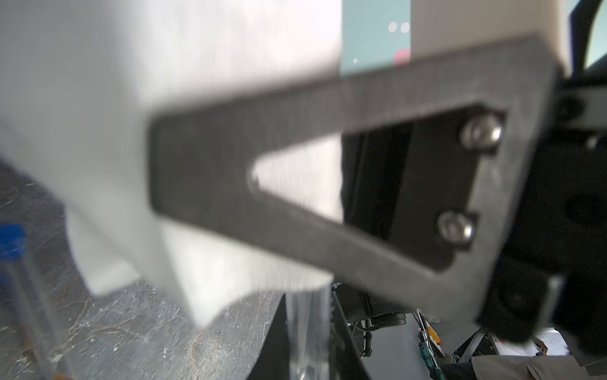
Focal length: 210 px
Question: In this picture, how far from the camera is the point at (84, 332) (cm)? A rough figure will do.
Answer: Depth: 16 cm.

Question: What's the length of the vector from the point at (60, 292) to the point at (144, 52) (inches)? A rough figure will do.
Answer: I get 9 in.

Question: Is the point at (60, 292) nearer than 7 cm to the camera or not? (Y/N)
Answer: N

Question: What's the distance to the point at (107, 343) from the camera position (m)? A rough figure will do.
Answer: Depth: 0.16 m.

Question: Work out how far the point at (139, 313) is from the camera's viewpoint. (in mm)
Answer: Approximately 184 mm.

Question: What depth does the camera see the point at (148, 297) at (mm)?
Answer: It's about 194 mm away.

